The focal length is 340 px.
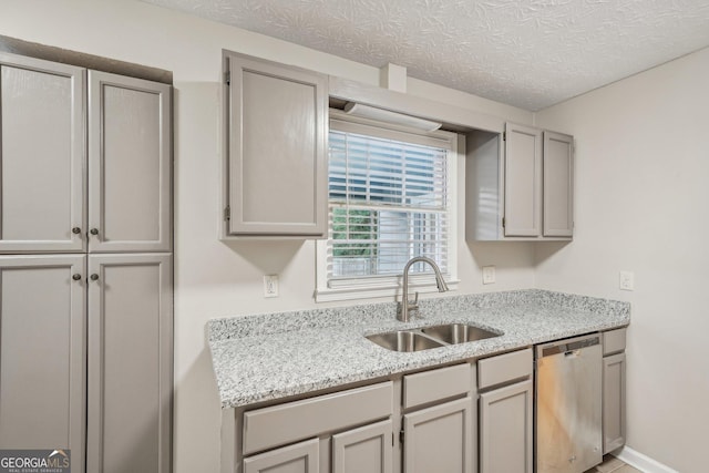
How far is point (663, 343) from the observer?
79.6 inches

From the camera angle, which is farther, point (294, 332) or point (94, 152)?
point (294, 332)

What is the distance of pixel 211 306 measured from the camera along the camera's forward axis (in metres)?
1.71

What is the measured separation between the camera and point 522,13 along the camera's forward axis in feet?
5.16

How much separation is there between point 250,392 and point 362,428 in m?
0.49

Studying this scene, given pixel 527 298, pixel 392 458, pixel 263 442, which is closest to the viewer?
pixel 263 442

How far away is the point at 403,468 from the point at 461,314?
115 centimetres

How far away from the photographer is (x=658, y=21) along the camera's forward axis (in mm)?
1615

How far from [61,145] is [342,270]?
1459 millimetres

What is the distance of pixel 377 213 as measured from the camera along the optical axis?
7.29 feet

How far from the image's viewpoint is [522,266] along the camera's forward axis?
9.05 ft

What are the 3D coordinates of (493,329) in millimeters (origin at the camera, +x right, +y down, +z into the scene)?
(800, 536, 1968)

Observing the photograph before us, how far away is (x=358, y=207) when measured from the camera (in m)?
2.13

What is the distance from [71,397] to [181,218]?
2.83ft

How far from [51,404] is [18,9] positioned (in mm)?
1614

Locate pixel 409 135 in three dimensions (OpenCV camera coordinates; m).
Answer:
(0.36, -0.67, 2.27)

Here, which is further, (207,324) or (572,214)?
(572,214)

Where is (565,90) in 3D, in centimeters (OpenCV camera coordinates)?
(147, -102, 239)

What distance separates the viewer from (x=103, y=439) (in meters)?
1.49

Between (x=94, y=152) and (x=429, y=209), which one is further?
(x=429, y=209)

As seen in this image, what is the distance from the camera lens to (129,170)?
1.54 m

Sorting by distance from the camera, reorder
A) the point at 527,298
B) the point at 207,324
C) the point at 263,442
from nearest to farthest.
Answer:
the point at 263,442, the point at 207,324, the point at 527,298

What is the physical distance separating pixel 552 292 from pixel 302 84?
235 centimetres
